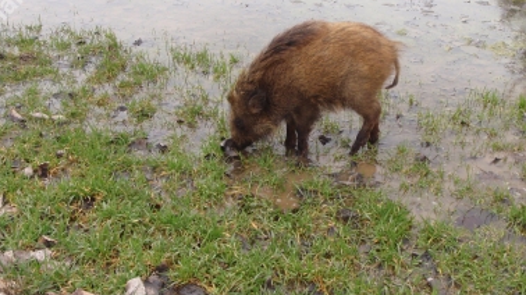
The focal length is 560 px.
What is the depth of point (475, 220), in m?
3.833
